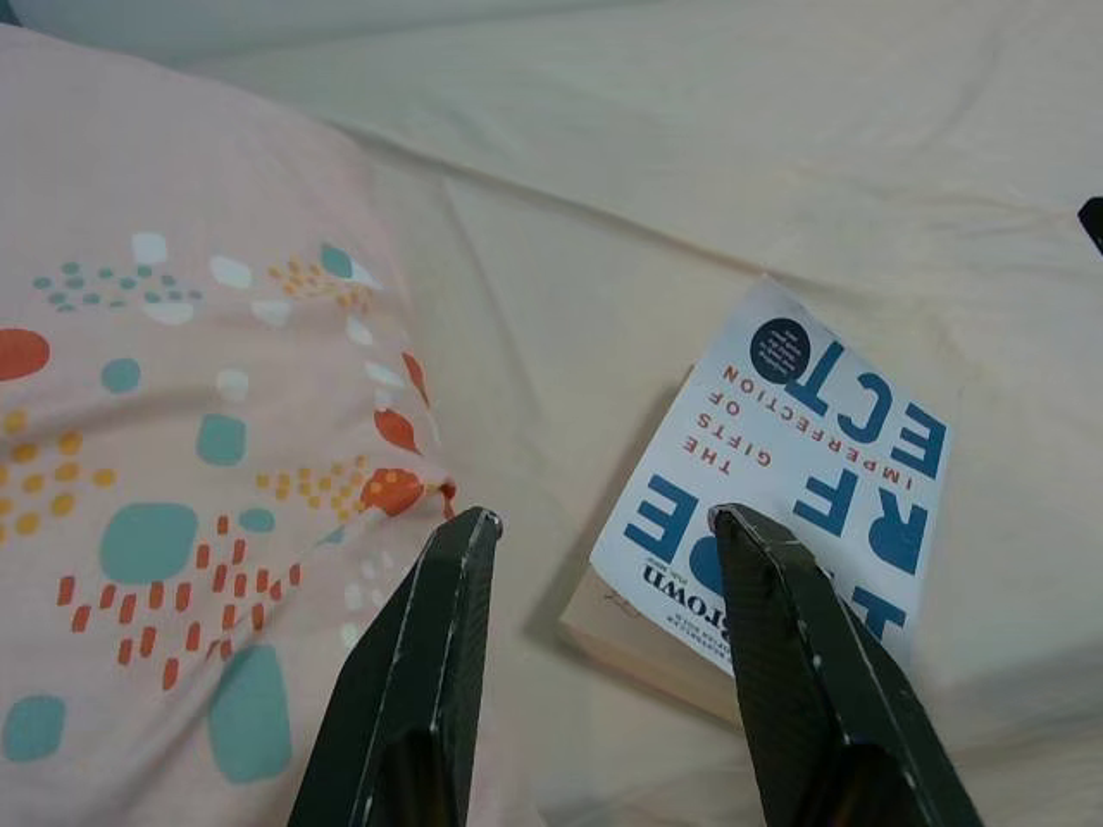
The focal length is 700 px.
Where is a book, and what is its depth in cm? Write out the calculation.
Position in the image: (783, 422)
Endpoints: (647, 449), (921, 601)
Size in the image = √((921 - 647)² + (601 - 449)²) = 313 px
Physical size ≈ 14.5 cm
Distance from the camera = focal length × physical size / size in the image = 700 × 14.5 / 313 = 32.4 cm
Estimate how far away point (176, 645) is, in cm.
21.2
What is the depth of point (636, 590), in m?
0.292
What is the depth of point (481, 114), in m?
0.679
